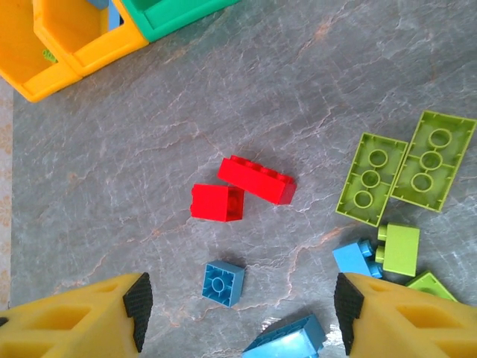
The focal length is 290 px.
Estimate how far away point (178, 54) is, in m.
0.34
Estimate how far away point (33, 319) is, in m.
0.06
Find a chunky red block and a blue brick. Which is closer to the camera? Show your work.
Chunky red block: at (273, 186), depth ≈ 23.8 cm
Blue brick: at (222, 277), depth ≈ 26.7 cm
Depths: 23.8 < 26.7
Closer: chunky red block
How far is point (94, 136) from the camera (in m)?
0.40
